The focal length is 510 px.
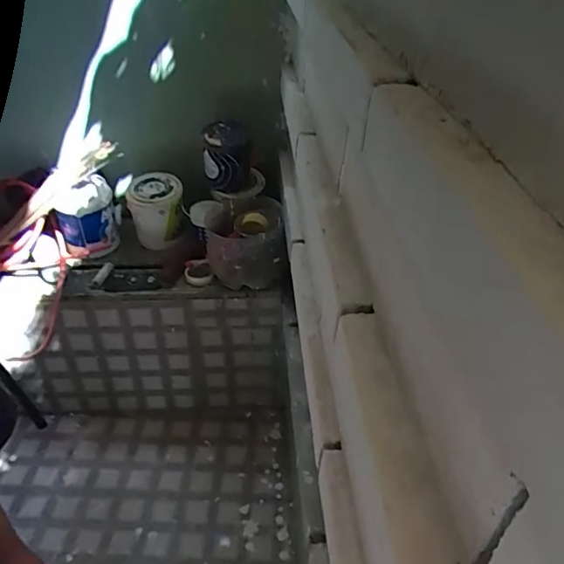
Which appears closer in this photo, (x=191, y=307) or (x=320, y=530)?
(x=320, y=530)

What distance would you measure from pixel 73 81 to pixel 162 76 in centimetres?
33.4

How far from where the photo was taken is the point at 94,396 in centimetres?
173.8

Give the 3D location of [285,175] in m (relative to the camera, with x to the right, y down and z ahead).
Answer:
(0.010, -0.342, 1.627)

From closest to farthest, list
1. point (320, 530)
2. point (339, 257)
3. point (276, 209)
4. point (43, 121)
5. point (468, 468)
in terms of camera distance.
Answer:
point (468, 468), point (339, 257), point (320, 530), point (276, 209), point (43, 121)

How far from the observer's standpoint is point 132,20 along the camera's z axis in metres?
1.539

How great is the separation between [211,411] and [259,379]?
205 millimetres

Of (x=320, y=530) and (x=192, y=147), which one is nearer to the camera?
(x=320, y=530)

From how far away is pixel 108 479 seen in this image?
5.318 ft

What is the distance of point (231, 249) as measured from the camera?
4.692 feet

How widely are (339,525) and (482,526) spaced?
405 millimetres

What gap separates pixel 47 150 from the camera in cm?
157.3

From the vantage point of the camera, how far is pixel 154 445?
1732 mm

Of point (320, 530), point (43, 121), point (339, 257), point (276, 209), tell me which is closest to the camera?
point (339, 257)

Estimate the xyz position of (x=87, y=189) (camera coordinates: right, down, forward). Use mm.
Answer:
(-589, -279, 1540)

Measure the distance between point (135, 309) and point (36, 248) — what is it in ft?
1.212

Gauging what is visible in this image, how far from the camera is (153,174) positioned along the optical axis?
1.595 meters

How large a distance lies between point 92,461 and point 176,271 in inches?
26.86

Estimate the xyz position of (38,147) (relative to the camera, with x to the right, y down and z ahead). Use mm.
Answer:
(-762, -420, 1592)

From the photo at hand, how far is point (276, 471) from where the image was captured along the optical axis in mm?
1685

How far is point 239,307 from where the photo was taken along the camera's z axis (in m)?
1.576

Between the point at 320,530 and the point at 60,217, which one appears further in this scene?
the point at 60,217

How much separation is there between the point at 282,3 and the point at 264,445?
4.524ft
